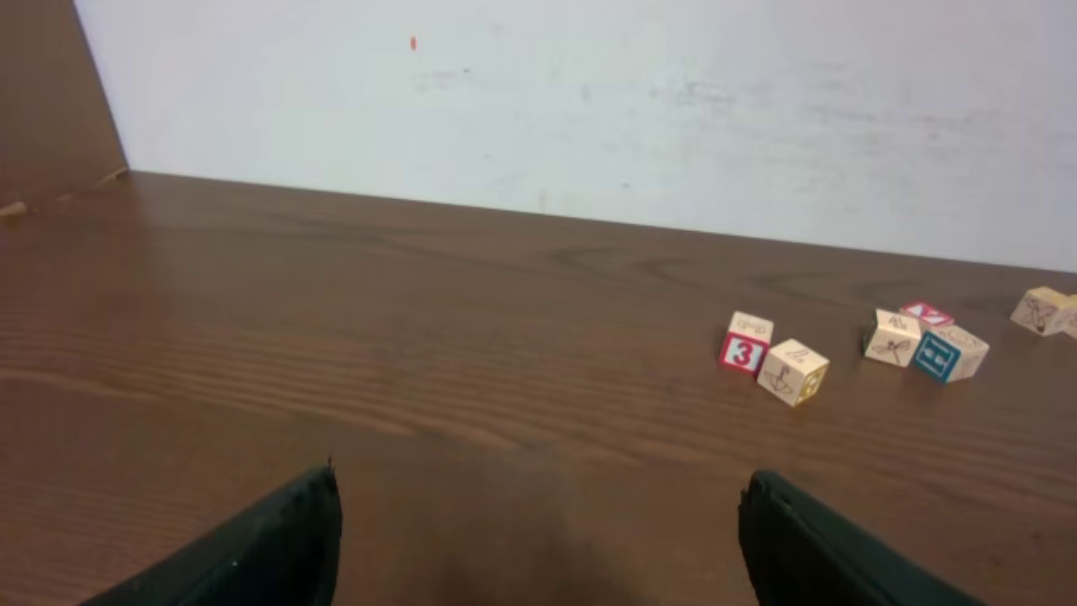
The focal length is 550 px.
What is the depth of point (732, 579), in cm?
26.0
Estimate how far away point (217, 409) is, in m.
0.332
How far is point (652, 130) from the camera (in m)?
0.556
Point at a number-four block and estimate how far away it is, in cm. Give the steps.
Position in the image: (746, 345)
Edge pixels: (737, 370), (756, 317)
Span in the image = √((756 − 737)² + (370 − 317)²) = 56 px
Real span ≈ 4.1 cm
Distance from the camera = focal length × real span / span in the image = 550 × 4.1 / 56 = 40.3 cm
